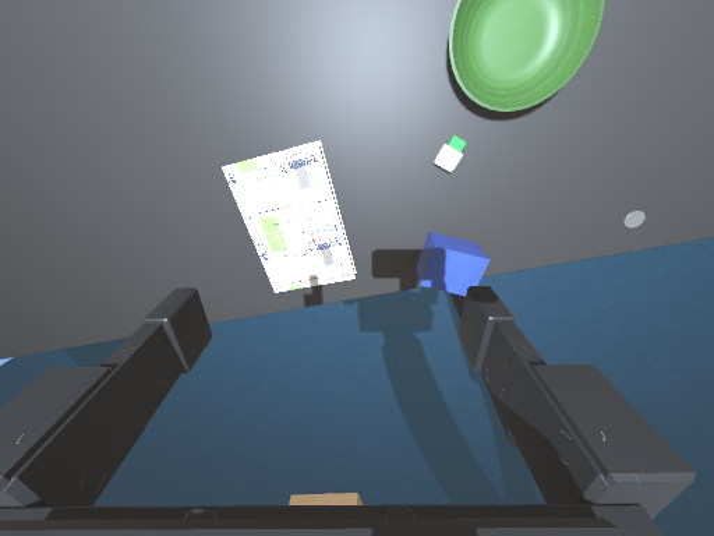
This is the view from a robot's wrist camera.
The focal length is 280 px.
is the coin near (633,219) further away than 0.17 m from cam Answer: Yes.
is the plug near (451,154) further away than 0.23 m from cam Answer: Yes.
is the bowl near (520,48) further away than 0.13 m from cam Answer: Yes.
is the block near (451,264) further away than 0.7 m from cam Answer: No.
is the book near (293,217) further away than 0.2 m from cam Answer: Yes.
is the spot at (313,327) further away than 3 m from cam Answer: No.
